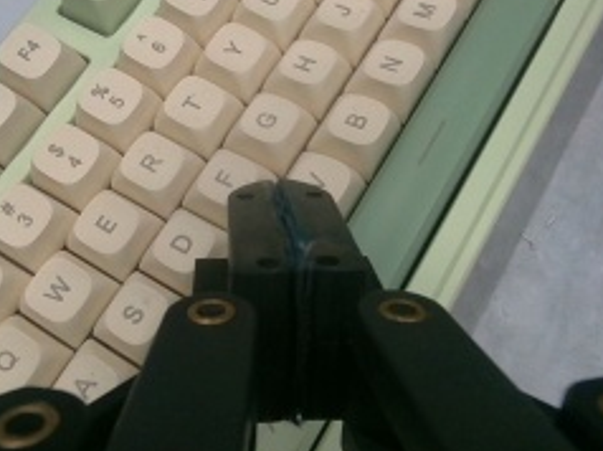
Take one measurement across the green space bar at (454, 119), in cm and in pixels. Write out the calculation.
Actual size ≈ 1.8 cm
Edge pixels: (421, 101), (485, 137)
Size in pixels = √((485 - 421)² + (137 - 101)²) = 73 px
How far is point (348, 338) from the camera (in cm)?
8.4
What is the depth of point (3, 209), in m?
0.130
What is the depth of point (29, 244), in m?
0.127
